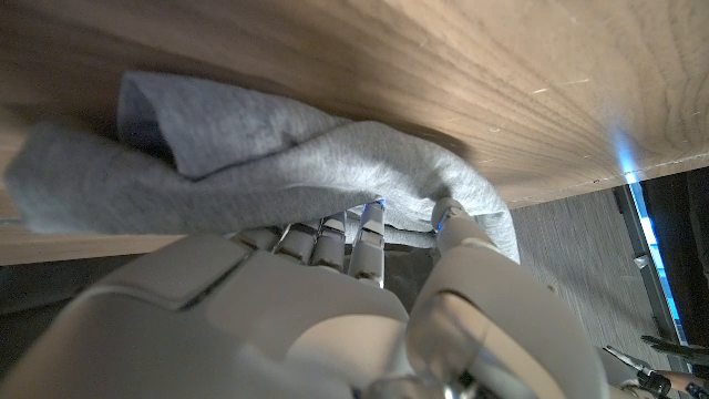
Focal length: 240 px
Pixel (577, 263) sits 1470mm from the camera.
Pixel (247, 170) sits 84mm from the camera.
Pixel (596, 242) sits 1413mm from the camera.
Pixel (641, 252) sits 1278mm from the camera.
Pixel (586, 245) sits 1445mm from the camera.
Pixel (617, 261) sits 1349mm from the camera.
